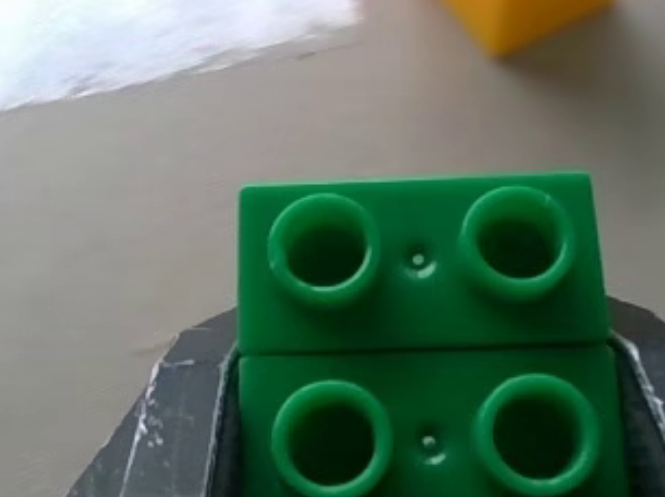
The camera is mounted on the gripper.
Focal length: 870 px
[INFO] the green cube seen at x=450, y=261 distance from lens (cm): 8
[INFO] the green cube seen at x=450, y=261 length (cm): 3
